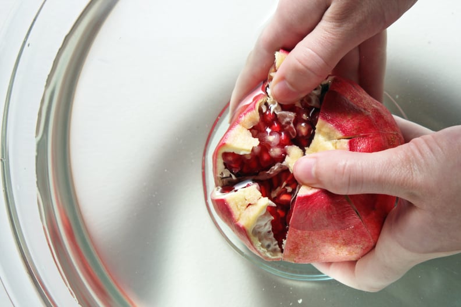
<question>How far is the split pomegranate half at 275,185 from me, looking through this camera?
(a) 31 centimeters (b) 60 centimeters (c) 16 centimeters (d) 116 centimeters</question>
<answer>a</answer>
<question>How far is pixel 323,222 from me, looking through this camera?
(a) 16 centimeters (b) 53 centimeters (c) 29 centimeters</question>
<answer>c</answer>
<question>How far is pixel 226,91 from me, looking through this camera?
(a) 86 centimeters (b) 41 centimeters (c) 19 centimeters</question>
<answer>b</answer>
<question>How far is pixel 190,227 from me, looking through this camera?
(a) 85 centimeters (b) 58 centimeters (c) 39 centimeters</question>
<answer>c</answer>
